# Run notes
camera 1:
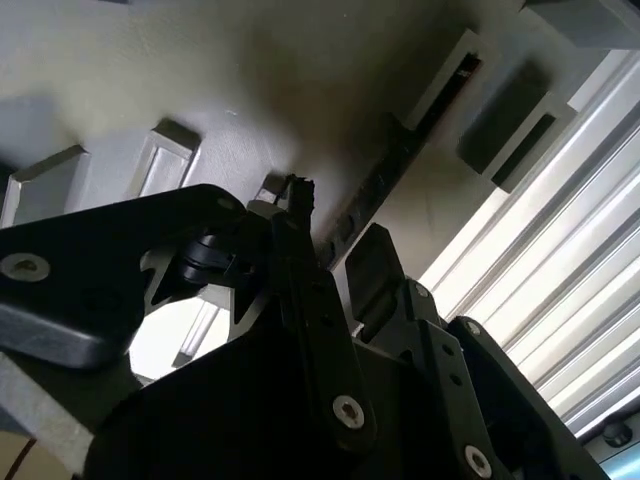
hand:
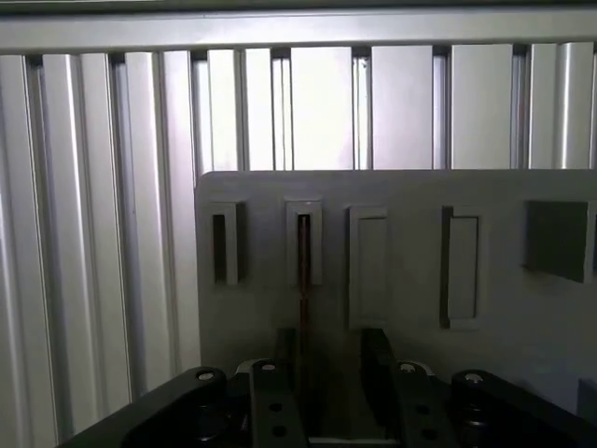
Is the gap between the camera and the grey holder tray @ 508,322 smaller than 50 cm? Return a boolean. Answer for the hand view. true
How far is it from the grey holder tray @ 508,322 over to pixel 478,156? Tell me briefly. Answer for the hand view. Close to 8.4 cm.
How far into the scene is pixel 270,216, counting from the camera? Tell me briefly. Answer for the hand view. The camera is 17.5 cm from pixel 270,216.
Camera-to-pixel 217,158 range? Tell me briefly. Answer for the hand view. Its depth is about 18.1 cm.
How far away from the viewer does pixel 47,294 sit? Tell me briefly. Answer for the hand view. Around 18.6 cm.
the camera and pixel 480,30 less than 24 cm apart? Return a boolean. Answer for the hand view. true
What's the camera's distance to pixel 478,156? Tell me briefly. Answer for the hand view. Close to 18.2 cm.
